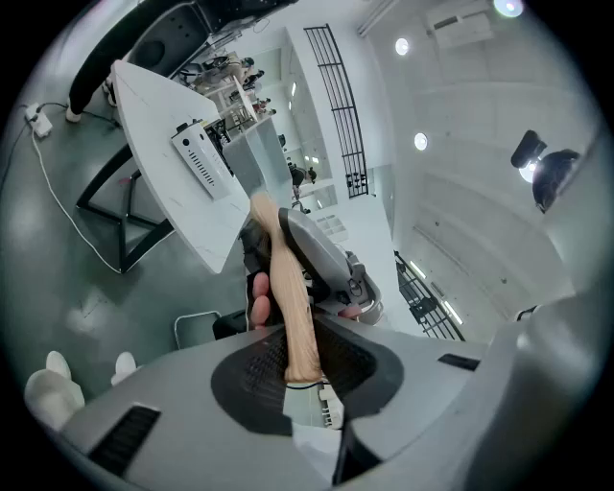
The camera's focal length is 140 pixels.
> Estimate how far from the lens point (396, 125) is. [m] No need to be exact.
about 3.4 metres
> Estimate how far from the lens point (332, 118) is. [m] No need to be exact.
about 3.6 metres
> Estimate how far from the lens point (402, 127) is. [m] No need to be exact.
about 3.3 metres
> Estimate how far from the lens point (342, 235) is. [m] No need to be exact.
about 3.5 metres
